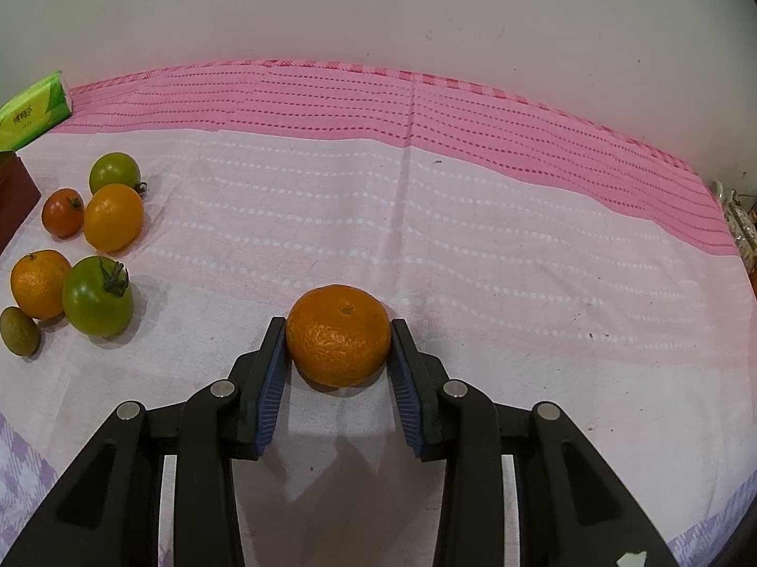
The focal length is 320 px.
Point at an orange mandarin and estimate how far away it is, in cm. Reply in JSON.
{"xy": [338, 335], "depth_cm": 9.9}
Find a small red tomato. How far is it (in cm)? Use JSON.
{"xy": [62, 213], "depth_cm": 14.6}
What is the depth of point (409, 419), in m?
0.078
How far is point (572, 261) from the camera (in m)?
0.151
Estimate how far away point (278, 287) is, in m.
0.142
